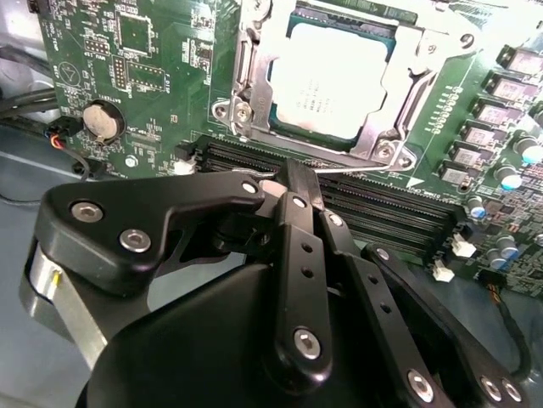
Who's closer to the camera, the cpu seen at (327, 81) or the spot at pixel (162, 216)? the spot at pixel (162, 216)
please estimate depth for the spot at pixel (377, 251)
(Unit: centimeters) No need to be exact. approx. 12 centimeters
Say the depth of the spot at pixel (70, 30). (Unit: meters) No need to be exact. approx. 0.16 meters
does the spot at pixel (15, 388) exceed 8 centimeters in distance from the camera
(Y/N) Y
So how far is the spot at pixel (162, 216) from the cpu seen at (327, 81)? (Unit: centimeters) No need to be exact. approx. 9 centimeters
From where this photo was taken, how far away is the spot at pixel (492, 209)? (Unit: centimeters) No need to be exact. approx. 17 centimeters
